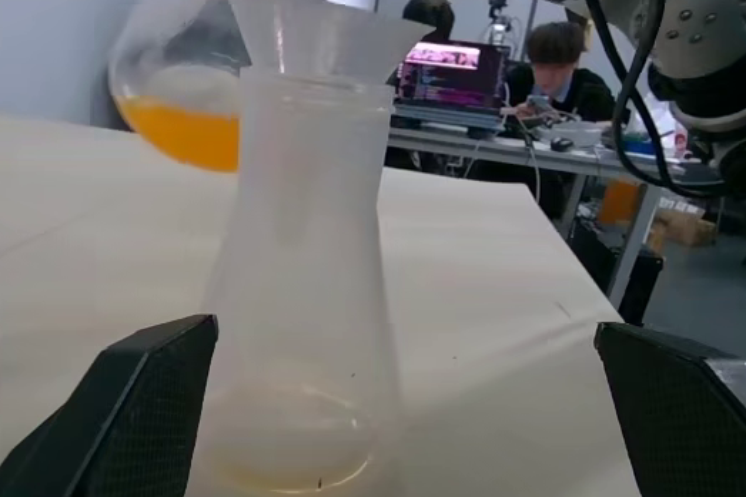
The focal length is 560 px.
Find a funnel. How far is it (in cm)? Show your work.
Pixel: (300, 36)
Edge pixels: (237, 20), (401, 61)
Apparent span = sqrt((401 - 237)^2 + (61 - 20)^2) = 169 px
True span ≈ 4.4 cm
Distance = focal length * true span / apparent span = 560 * 4.4 / 169 = 14.6 cm
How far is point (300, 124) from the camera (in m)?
0.150
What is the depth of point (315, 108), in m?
0.147
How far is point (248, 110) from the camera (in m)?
0.153
